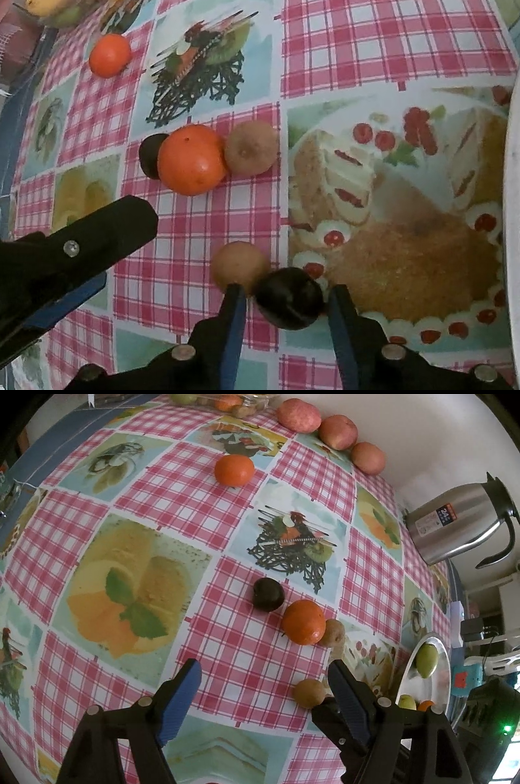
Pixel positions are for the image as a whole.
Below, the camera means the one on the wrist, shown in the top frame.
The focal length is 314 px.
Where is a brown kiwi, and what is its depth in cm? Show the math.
Position in the image: (239, 264)
Endpoints: (218, 288), (255, 245)
Size in pixels = √((255 − 218)² + (288 − 245)²) = 57 px
Actual size ≈ 2.4 cm
Distance = focal length × actual size ÷ size in pixels = 314 × 2.4 ÷ 57 = 13.2 cm
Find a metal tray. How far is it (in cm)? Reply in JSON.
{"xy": [516, 220], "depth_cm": 7.5}
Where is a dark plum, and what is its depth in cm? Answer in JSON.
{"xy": [290, 296], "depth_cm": 11.3}
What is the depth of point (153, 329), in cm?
16.3
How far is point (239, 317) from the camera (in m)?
0.102
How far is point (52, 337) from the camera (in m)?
0.215
